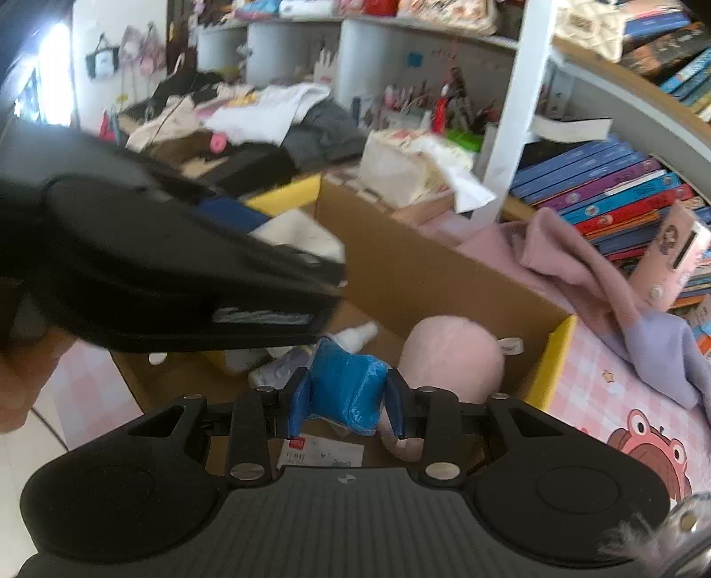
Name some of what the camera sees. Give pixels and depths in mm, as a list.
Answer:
- blue packet [346,391]: 127 mm

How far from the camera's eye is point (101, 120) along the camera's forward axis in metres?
1.574

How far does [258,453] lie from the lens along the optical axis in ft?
0.206

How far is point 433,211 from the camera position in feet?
1.539

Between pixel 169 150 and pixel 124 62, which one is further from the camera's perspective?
pixel 124 62

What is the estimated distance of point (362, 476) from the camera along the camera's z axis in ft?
0.184

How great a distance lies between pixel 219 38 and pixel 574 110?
120.7 centimetres

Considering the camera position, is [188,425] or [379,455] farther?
[379,455]

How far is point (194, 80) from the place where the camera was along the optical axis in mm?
650

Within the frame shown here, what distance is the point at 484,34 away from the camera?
35.4 cm

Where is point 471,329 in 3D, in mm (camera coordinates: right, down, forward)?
(87, 23, 217)

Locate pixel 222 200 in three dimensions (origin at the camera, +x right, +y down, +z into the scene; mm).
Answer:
(-60, -47, 150)

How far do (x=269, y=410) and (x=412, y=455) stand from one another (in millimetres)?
133

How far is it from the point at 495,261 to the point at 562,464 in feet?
1.204

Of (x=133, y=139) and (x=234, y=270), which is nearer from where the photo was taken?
(x=234, y=270)

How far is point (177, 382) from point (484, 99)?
77.6cm

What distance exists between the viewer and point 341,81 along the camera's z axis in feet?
2.067

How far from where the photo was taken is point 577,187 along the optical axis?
0.415 metres
